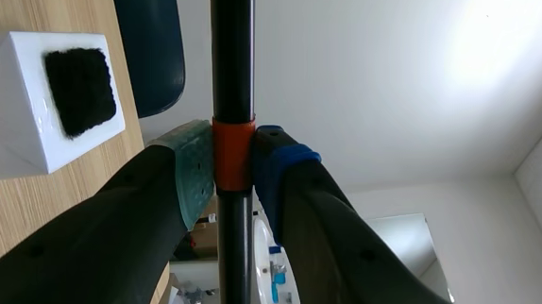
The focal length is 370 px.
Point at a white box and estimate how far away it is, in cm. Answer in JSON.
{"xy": [13, 138], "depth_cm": 28.2}
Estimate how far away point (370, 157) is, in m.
2.34
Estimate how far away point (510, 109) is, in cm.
209.3
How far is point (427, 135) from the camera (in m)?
2.21
